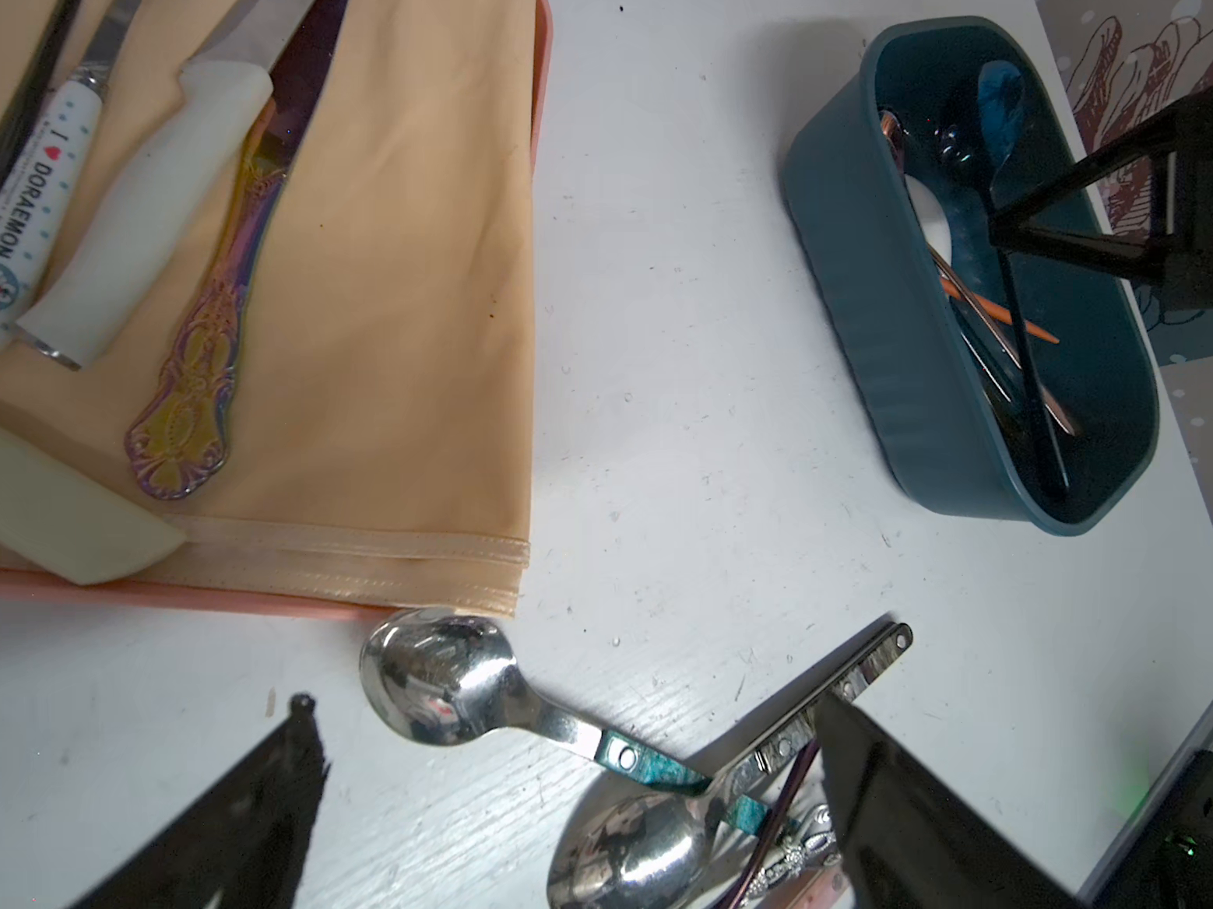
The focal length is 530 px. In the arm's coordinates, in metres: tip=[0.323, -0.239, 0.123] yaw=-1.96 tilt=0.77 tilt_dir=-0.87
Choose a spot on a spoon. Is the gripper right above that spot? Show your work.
Spoon: pixel (634, 861)
Going straight down, the gripper lands at: (465, 647)
Offset right in the picture ≈ 0.076 m
Offset up in the picture ≈ -0.085 m
Picture right, in the arm's axes = (cos(yaw), sin(yaw)) = (cos(-1.96), sin(-1.96)) = (-0.379, -0.925)
Picture up, in the arm's axes = (-sin(yaw), cos(yaw)) = (0.925, -0.379)
Move = offset right × picture right + offset up × picture up = 0.076 × (-0.379, -0.925) + (-0.085) × (0.925, -0.379) = (-0.107, -0.038) m
New position = tip + move = (0.323, -0.239) + (-0.107, -0.038) = (0.216, -0.277) m
Distance to move = √((-0.107)² + (-0.038)²) = 0.114 m
Lined up (within 0.02 m)? 0.114 ≥ 0.02, so no
